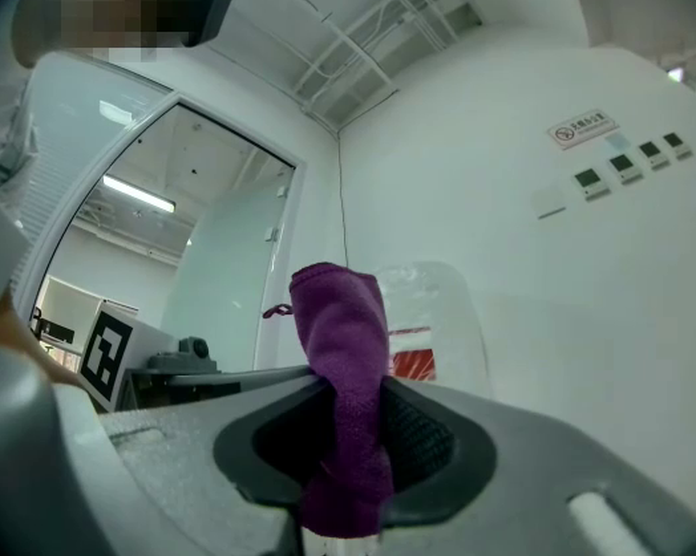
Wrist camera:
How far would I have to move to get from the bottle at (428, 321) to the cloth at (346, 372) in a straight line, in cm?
29.0
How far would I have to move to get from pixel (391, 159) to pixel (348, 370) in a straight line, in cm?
115.8
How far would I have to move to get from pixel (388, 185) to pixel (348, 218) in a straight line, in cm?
28.4
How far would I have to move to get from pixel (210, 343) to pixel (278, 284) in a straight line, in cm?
46.0
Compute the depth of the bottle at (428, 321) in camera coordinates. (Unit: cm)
34.5
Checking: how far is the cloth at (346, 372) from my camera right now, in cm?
9.7
